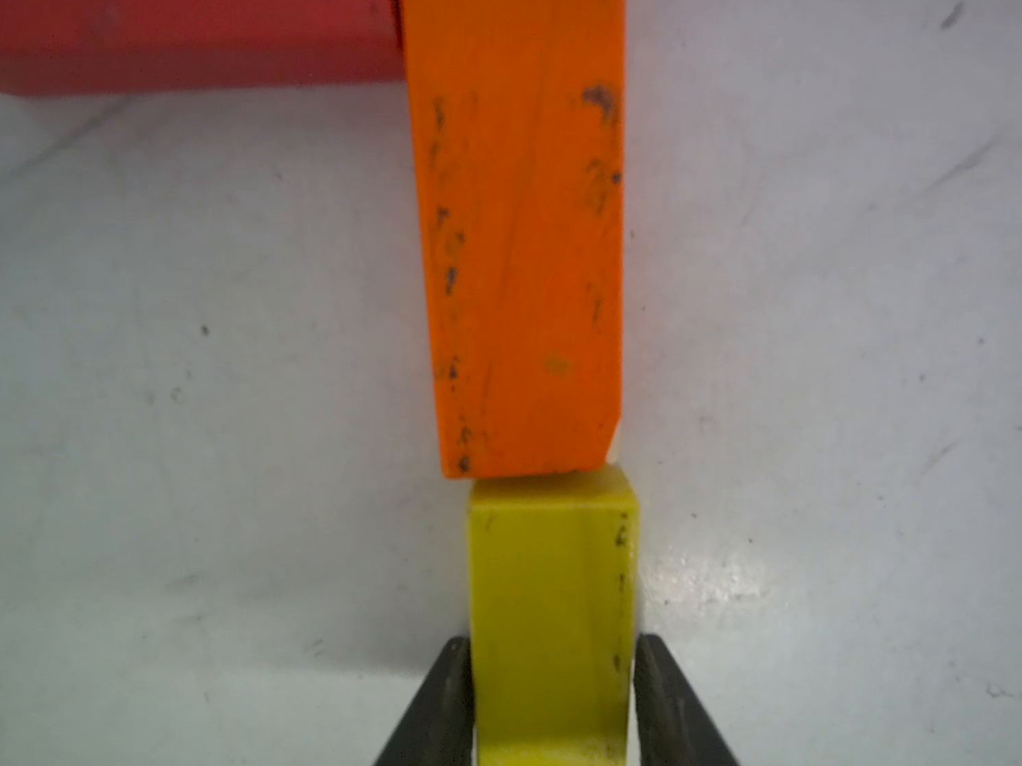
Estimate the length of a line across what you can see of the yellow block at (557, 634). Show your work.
Actual span: about 2.7 cm
Edges: (471, 634), (635, 634)
Apparent span = 635 - 471 = 164 px
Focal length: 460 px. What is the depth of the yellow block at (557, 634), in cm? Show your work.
Depth = focal length * actual span / apparent span = 460 * 2.7 / 164 = 7.6 cm
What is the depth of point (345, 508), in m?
0.08
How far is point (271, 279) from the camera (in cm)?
7.2
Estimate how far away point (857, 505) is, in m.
0.09
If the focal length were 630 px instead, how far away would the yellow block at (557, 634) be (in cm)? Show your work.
Depth = focal length * actual span / apparent span = 630 * 2.7 / 164 = 10.4 cm
